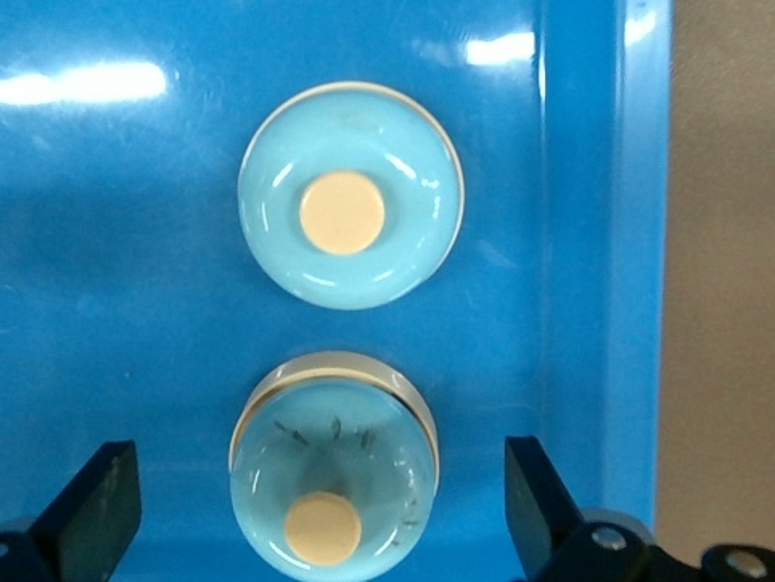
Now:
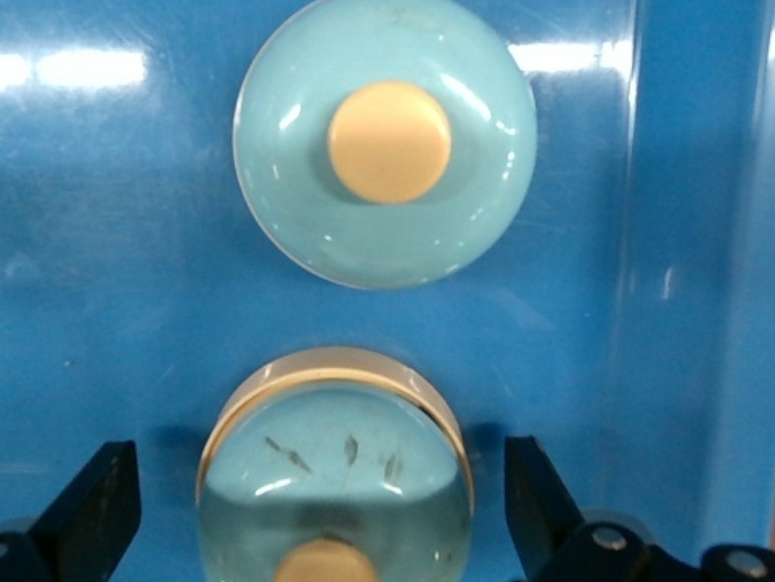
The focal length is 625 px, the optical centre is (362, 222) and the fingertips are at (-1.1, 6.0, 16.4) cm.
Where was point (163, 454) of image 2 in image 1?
[204, 437]
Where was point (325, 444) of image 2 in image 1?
[318, 425]
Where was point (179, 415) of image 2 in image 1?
[214, 407]
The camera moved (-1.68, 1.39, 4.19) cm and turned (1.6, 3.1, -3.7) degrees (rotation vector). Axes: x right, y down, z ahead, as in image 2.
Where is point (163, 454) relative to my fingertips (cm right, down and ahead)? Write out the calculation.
Match in image 1: (204, 437)
Lens distortion: small, but the point shifts too little to triangulate reliably
Estimated depth ≈ 15.5 cm
Right of the camera = (x - centre x) · depth / focal length = (163 - 362) · 15.5 / 625 = -4.9 cm
Down from the camera = (y - centre y) · depth / focal length = (454 - 222) · 15.5 / 625 = 5.8 cm
From the fingertips = (right, down, depth) - fingertips = (-4.9, 5.8, 15.5) - (-1.1, 6.0, 16.4) = (-3.8, -0.2, -0.9) cm
Would the fingertips close on that exact spot? maybe
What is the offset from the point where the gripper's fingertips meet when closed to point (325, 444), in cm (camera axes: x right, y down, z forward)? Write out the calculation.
Match in image 1: (318, 425)
Lens distortion: small
With the camera's turn undone = (318, 425) rotated by (-1.6, -3.1, 3.7) degrees = (269, 441)
Parallax in x = 269 - 325 = -56 px
Pixels from centre = 269 - 362 = -93 px
Depth = (focal length · move right - pixels from centre · move ahead) / parallax = (625 · (-1.68) - (-93) · 4.19) / (-56) = (-1050 - (-389.67)) / (-56) = -660.33 / (-56) = 11.8 cm
Right of the camera = (x - centre x) · depth / focal length = (325 - 362) · 11.8 / 625 = -0.7 cm
Down from the camera = (y - centre y) · depth / focal length = (444 - 222) · 11.8 / 625 = 4.2 cm
From the fingertips = (right, down, depth) - fingertips = (-0.7, 4.2, 11.8) - (-1.1, 6.0, 16.4) = (0.4, -1.8, -4.6) cm
Would the fingertips close on that exact spot? no
